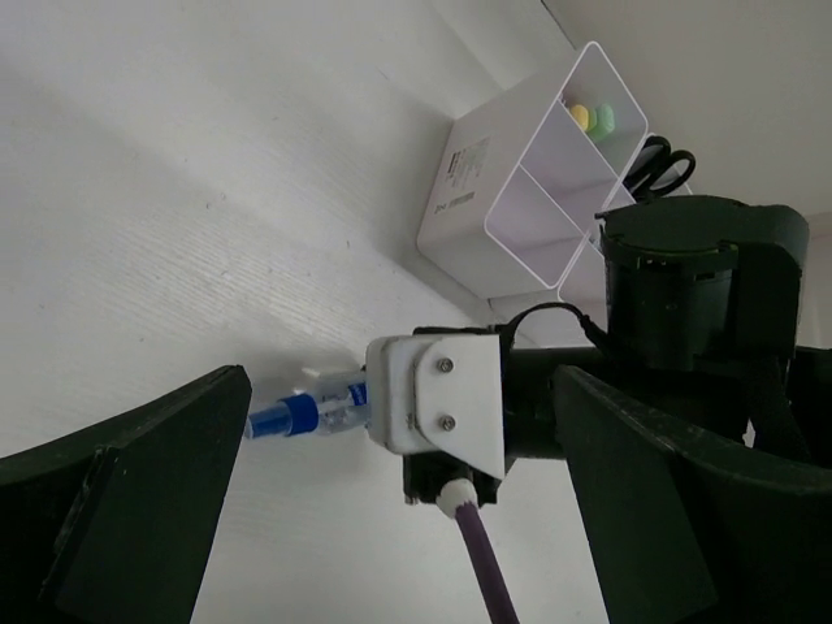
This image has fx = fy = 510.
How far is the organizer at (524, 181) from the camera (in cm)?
37.2
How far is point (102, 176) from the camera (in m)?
0.253
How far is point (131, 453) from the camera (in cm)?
9.0
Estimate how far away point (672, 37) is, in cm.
61.5
